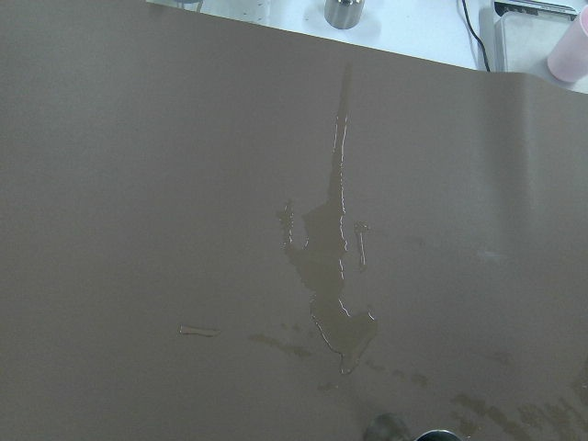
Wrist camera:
Query: Report the depth value at the spot at pixel x=296, y=389. Report lengths in centimeters. Number only.
Result: 38.9
Query: Report the depth value at the spot at pixel x=34, y=365. Report lengths in centimeters. Number only.
Result: 37.7
Query: Report the depth value at the spot at pixel x=315, y=236. Report lengths in centimeters. Number only.
Result: 43.7
Query: Report the depth value at the spot at pixel x=243, y=313. Report lengths in centimeters. Number only.
Result: 40.6
Query: Report the depth value at the spot at pixel x=65, y=362. Report lengths in centimeters. Number only.
Result: 38.0
Query: Report the depth value at the spot at pixel x=432, y=298. Report lengths in centimeters. Number only.
Result: 42.6
Query: How far is the spot at pixel x=119, y=274 from where the picture was taken in centimeters? Number only.
Result: 40.9
